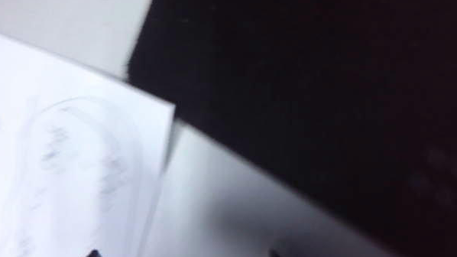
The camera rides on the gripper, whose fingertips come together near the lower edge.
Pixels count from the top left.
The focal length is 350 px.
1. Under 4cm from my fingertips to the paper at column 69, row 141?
Nope.
